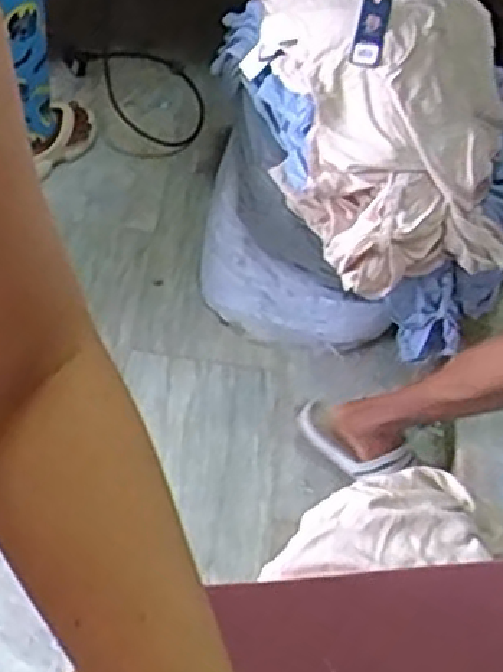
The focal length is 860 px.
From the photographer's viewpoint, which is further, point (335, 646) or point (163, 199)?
point (163, 199)

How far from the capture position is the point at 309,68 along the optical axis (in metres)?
1.35

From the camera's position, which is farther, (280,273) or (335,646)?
(280,273)

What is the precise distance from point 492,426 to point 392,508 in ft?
2.13

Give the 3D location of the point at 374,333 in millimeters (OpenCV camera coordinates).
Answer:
(227, -6, 1646)

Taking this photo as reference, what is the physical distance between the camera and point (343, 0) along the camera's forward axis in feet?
4.45

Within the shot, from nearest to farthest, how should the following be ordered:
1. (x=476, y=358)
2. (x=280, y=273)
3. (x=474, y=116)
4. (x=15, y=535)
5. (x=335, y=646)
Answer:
1. (x=15, y=535)
2. (x=335, y=646)
3. (x=476, y=358)
4. (x=474, y=116)
5. (x=280, y=273)

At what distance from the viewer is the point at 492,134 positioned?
1.39 metres

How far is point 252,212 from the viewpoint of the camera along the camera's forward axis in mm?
1520

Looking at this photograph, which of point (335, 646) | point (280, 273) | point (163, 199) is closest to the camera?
point (335, 646)

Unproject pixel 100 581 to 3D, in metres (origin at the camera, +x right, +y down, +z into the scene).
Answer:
(-0.058, 0.094, 0.331)

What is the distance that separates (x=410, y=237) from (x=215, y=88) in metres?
0.86

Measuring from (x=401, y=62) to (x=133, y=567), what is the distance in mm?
1125

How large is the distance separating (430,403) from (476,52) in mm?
558

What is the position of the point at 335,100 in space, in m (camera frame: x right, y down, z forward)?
(0.126, -0.360, 1.320)

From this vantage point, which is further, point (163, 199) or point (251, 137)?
point (163, 199)

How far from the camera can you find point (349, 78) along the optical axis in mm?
1323

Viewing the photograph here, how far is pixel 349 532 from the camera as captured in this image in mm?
890

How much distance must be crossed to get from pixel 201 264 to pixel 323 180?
1.393ft

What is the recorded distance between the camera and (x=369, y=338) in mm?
1650

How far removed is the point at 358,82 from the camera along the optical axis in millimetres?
1318

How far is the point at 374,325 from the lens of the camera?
162.9 centimetres

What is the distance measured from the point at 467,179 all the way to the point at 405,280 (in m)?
0.18
